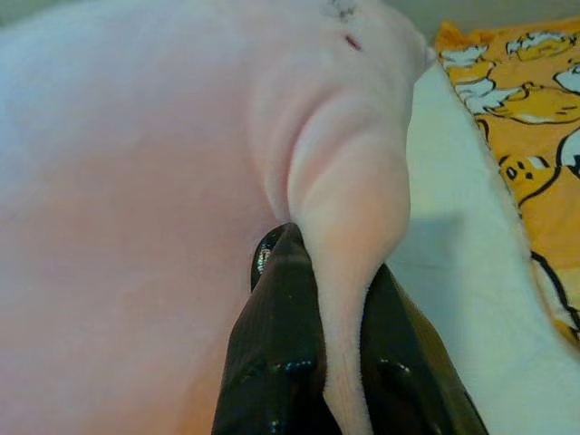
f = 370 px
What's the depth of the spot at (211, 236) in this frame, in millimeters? approximately 112 mm
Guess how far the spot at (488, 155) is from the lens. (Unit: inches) approximately 19.2 in
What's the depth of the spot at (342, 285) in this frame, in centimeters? approximately 6.5 cm
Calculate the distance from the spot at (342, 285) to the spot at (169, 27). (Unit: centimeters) approximately 10.0 cm
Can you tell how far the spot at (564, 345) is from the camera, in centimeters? approximately 26.1 cm
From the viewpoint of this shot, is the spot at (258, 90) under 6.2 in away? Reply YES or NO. YES
